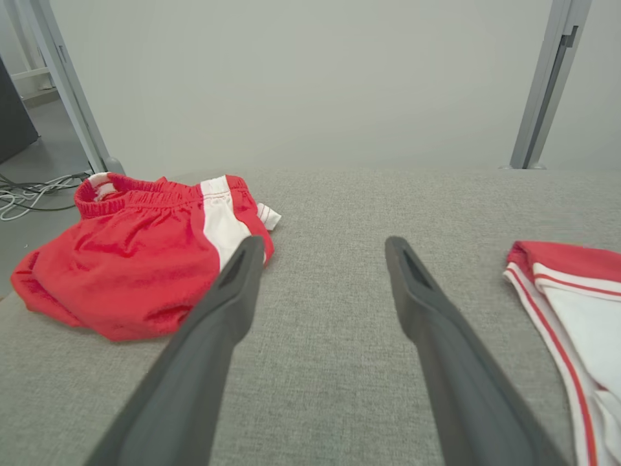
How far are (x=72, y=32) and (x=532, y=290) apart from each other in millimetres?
941

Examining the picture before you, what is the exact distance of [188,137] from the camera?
0.77 metres

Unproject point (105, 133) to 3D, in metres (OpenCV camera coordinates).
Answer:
(-0.521, -0.253, 0.820)

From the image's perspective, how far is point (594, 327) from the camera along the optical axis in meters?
0.17

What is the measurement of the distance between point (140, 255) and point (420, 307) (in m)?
0.21

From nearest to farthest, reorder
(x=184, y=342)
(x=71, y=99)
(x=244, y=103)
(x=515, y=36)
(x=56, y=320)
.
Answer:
(x=184, y=342) < (x=56, y=320) < (x=515, y=36) < (x=244, y=103) < (x=71, y=99)

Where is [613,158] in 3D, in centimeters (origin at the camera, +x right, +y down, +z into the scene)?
(62.9, -15.4, 58.8)

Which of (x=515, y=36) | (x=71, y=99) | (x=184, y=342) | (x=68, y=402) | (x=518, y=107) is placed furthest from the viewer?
(x=71, y=99)

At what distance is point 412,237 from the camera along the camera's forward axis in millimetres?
260

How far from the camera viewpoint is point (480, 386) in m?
0.06

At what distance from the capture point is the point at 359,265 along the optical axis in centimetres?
23.9

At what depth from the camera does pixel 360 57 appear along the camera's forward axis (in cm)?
58.3

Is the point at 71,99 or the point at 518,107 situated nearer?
the point at 518,107

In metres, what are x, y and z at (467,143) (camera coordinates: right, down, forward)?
(0.328, -0.187, 0.629)

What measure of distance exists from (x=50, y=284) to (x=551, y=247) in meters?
0.34

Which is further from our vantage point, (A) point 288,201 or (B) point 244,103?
(B) point 244,103

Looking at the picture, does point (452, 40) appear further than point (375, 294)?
Yes

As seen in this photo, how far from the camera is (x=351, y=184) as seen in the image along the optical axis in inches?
14.24

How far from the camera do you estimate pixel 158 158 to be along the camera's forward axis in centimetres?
82.6

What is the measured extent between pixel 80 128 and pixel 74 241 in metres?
0.80

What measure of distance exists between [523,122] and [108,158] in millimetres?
1005

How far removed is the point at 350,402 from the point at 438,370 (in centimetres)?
11.1

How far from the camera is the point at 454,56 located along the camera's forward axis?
1.790ft
